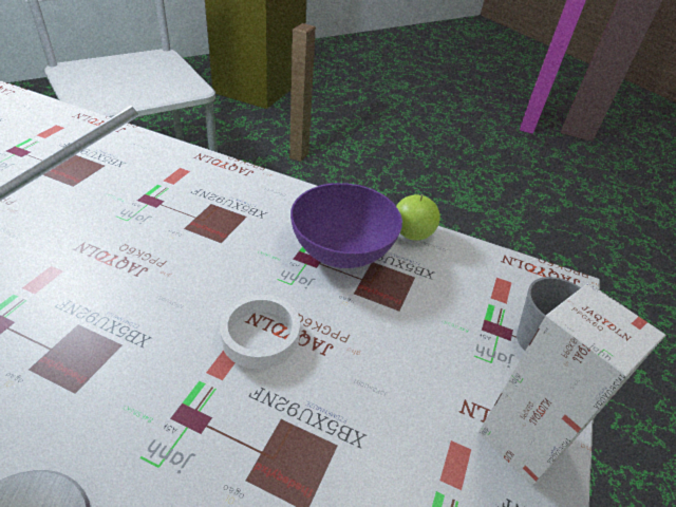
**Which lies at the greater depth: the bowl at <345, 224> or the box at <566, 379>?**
The bowl

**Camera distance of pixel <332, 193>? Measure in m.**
0.744 meters

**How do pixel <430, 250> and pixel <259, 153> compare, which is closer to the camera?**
Pixel <430, 250>

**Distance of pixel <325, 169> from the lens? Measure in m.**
2.142 meters

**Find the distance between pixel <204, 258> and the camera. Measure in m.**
0.688 meters

